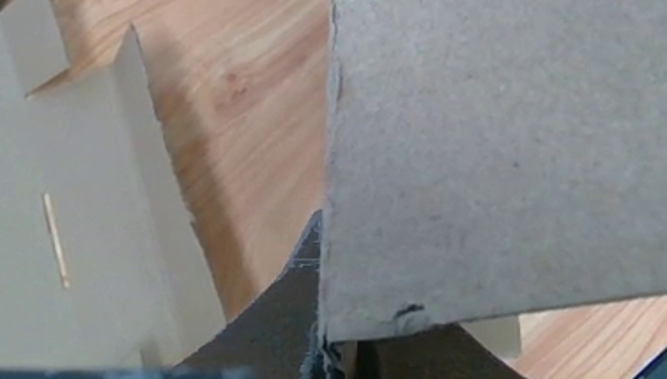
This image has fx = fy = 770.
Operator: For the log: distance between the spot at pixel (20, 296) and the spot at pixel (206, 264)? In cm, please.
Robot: 11.9 cm
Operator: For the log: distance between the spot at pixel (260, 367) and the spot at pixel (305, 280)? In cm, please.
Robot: 2.9 cm
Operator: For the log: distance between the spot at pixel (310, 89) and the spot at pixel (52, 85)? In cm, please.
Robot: 16.2 cm
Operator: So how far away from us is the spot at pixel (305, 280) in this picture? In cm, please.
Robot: Close to 10.6 cm.
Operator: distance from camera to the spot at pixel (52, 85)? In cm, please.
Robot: It's about 47.5 cm away.
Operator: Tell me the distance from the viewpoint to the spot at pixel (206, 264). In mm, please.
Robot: 433 mm from the camera.
